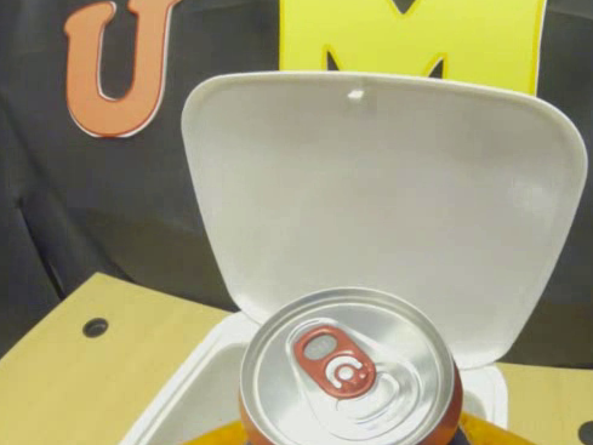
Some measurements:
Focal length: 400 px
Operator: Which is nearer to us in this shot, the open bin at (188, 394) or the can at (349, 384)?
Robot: The can.
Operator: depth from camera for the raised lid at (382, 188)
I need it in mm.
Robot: Approximately 164 mm.
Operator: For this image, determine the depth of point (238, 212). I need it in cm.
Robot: Approximately 20.7 cm.
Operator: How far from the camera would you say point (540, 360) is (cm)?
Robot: Approximately 45.8 cm.
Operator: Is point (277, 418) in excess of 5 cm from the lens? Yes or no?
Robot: Yes.
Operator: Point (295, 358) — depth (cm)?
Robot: Approximately 10.4 cm.
